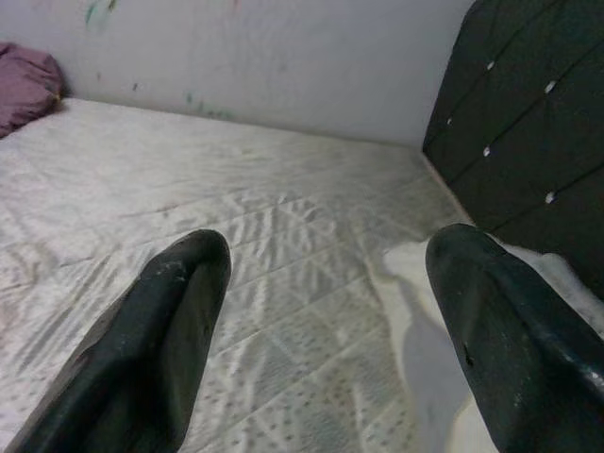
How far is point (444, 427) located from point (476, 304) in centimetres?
38.2

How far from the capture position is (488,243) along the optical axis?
8.6 centimetres

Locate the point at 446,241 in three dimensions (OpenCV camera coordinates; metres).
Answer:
(0.036, 0.004, 0.096)

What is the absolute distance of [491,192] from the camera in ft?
2.899

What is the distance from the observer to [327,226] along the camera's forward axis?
841 millimetres

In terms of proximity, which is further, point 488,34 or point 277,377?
point 488,34

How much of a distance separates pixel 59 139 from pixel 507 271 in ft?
3.841

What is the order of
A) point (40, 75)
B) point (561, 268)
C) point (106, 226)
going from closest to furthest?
point (561, 268)
point (106, 226)
point (40, 75)

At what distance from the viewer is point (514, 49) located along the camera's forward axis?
33.98 inches

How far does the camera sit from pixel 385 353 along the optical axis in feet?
1.893

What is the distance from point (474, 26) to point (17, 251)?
1184 millimetres

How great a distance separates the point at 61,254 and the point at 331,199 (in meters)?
0.570

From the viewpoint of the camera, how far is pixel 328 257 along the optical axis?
0.749 metres

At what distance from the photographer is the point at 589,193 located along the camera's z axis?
0.624 meters

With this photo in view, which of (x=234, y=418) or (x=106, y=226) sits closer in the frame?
(x=234, y=418)

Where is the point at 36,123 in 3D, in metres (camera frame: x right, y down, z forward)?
(-0.739, -0.282, 1.063)

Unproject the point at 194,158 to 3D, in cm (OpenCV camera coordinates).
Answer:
(-28.9, -17.8, 102.4)

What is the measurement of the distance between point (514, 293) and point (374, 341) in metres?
0.558

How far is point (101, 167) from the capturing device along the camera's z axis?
910 mm

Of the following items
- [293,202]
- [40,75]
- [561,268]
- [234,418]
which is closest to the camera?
[234,418]

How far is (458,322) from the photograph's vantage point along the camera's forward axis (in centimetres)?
8.6

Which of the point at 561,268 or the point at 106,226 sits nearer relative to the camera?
the point at 561,268

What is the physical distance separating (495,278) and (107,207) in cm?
83.2
